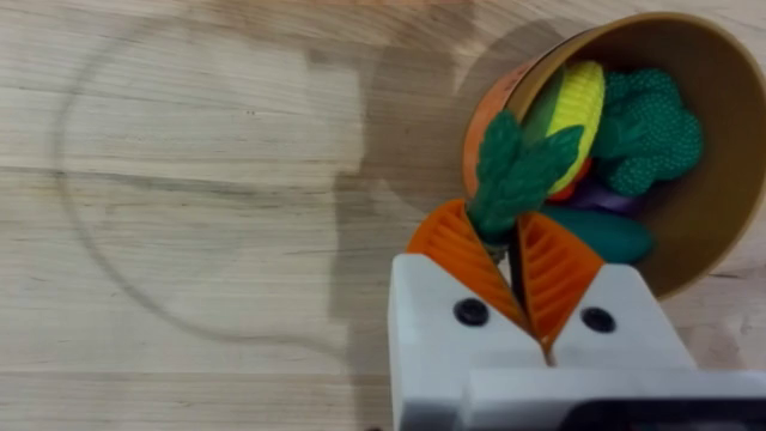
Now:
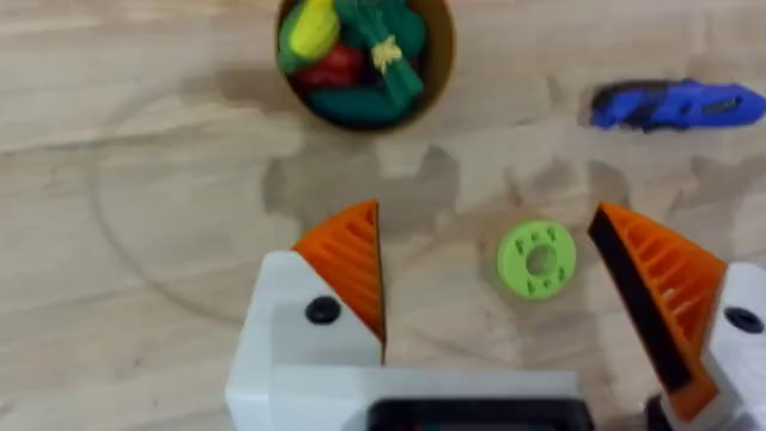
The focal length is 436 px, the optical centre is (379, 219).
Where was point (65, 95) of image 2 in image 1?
[151, 104]
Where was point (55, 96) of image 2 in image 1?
[138, 103]
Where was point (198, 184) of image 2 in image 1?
[297, 264]
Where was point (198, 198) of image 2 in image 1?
[292, 281]
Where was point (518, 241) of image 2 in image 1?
out of view
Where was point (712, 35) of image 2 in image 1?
out of view
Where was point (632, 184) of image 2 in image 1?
out of view
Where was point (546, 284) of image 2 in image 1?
out of view
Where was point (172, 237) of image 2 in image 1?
[245, 325]
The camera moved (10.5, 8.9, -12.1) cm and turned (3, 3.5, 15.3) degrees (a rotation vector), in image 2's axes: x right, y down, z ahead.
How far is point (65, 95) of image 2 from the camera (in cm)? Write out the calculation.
In image 1: (151, 104)
Lens distortion: small
With the camera's turn undone = (151, 104) rotated by (-3, -3.5, -15.3) degrees = (98, 193)
Shift in y = 193 − 95 = 98 px
Pixels from centre = 193 − 219 = -26 px
Depth = (focal length × move down − pixels from centre × move ahead) ÷ shift = (436 × 8.9 − (-26) × (-12.1)) ÷ 98 = (3880.4 − 314.6) ÷ 98 = 3565.8 ÷ 98 = 36.4 cm
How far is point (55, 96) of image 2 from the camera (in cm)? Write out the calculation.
In image 1: (138, 103)
Lens distortion: small
With the camera's turn undone = (138, 103) rotated by (-3, -3.5, -15.3) degrees = (84, 196)
Shift in y = 196 − 96 = 100 px
Pixels from centre = 196 − 219 = -23 px
Depth = (focal length × move down − pixels from centre × move ahead) ÷ shift = (436 × 8.9 − (-23) × (-12.1)) ÷ 100 = (3880.4 − 278.3) ÷ 100 = 3602.1 ÷ 100 = 36.0 cm
